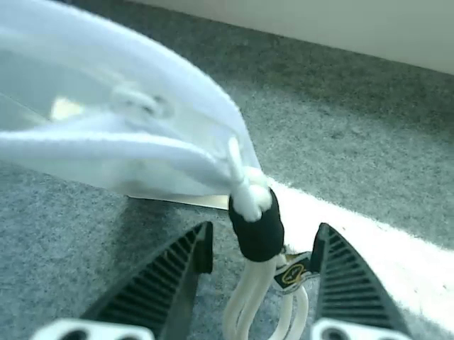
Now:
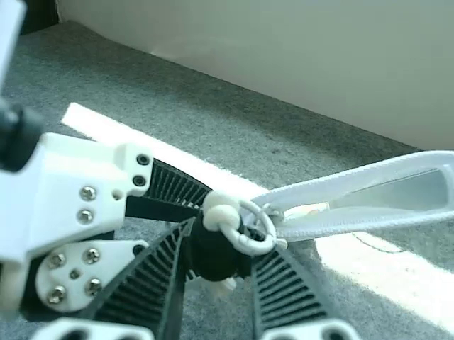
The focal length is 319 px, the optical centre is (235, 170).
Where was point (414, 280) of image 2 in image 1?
out of view
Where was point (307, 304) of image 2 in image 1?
on the gripper
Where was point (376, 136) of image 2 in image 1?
out of view
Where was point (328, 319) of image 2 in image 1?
on the gripper
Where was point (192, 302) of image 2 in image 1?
out of view
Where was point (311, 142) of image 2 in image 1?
[388, 111]
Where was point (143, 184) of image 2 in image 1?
moved
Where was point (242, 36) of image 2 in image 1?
out of view
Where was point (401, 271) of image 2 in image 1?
out of view
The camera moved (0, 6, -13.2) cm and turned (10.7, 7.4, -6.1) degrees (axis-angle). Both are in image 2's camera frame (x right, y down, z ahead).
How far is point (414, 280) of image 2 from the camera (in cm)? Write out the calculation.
Match in image 1: out of view, so can't triangulate
Depth by eye ≈ 32.0 cm
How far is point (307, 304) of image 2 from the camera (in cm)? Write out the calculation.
Match in image 1: it moves with the camera, so can't triangulate
Depth by eye ≈ 8.6 cm
